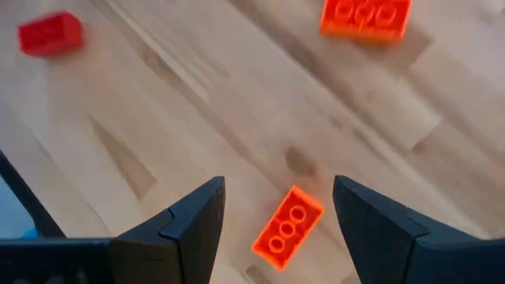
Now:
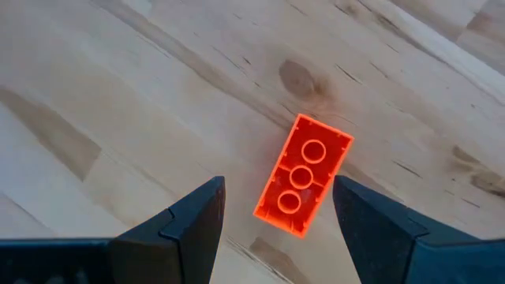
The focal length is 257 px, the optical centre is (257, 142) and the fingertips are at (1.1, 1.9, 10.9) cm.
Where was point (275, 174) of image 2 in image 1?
[270, 223]
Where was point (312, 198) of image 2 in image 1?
[292, 245]
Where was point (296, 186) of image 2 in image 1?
[282, 235]
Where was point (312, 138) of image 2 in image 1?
[298, 204]
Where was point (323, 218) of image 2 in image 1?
[299, 260]
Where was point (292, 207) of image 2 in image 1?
[278, 248]
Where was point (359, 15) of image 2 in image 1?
[343, 128]
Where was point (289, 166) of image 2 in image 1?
[280, 220]
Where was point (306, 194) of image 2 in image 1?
[288, 242]
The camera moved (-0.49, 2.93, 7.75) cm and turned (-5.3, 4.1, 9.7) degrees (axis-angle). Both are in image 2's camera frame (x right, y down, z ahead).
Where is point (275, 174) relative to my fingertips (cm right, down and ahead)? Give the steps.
In image 1: (270, 223)
Lens distortion: small
Without the rotation = (270, 223) rotated by (5.3, -4.1, -9.7) degrees = (263, 196)
Disparity in y = 196 - 174 = 22 px
Pixels from centre = 196 - 142 = 54 px
Depth = (focal length * move down - pixels from centre * move ahead) / disparity = (257 * 2.93 - 54 * 7.75) / 22 = (753.01 - 418.5) / 22 = 334.51 / 22 = 15.2 cm
Right of the camera = (x - centre x) * depth / focal length = (275 - 257) * 15.2 / 257 = 1.1 cm
Down from the camera = (y - centre y) * depth / focal length = (174 - 142) * 15.2 / 257 = 1.9 cm
Offset = (right, down, depth) - fingertips = (1.1, 1.9, 15.2) - (1.1, 1.9, 10.9) = (0.0, 0.0, 4.3) cm
Between the fingers? no
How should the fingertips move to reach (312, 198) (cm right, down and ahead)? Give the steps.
In image 1: (292, 245)
Lens distortion: small
Without the rotation = (292, 245) rotated by (5.3, -4.1, -9.7) degrees = (287, 212)
Disparity in x = 287 - 312 = -25 px
Pixels from centre = 287 - 257 = 30 px
Depth = (focal length * move right - pixels from centre * move ahead) / disparity = (257 * (-0.49) - 30 * 7.75) / (-25) = (-125.93 - 232.5) / (-25) = -358.43 / (-25) = 14.3 cm
Right of the camera = (x - centre x) * depth / focal length = (312 - 257) * 14.3 / 257 = 3.1 cm
Down from the camera = (y - centre y) * depth / focal length = (198 - 142) * 14.3 / 257 = 3.1 cm
Offset = (right, down, depth) - fingertips = (3.1, 3.1, 14.3) - (1.1, 1.9, 10.9) = (2.0, 1.2, 3.4) cm
Between the fingers? no
